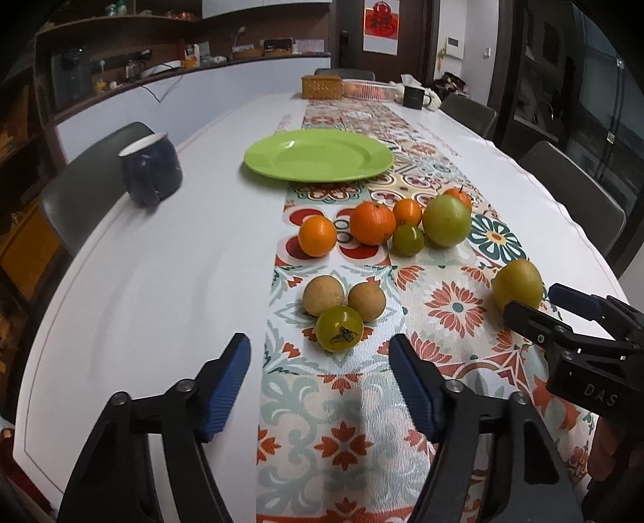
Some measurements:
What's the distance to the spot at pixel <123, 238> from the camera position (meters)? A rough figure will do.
Around 0.24 m.
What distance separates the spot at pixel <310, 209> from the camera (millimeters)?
Its depth is about 258 mm.
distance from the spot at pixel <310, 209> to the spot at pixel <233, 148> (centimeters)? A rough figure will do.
They're about 27 cm apart.
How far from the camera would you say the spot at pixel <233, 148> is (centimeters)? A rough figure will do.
Estimated at 41 cm.
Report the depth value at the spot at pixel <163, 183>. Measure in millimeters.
Around 270 mm.
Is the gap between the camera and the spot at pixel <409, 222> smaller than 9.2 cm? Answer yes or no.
No.
